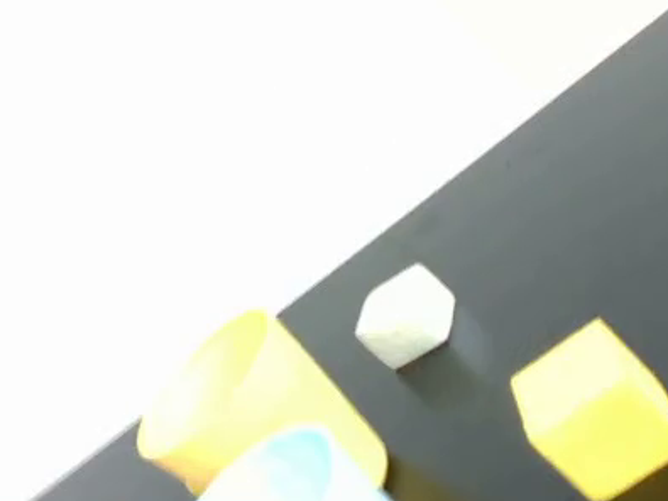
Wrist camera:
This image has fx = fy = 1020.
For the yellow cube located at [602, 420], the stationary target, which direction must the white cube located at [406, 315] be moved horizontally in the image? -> right
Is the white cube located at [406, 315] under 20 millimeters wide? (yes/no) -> no
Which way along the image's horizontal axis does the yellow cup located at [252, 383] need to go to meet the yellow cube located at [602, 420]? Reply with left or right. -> right
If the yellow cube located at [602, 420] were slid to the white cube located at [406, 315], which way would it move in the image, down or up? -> up
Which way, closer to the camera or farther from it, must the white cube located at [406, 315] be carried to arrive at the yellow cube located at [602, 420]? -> closer
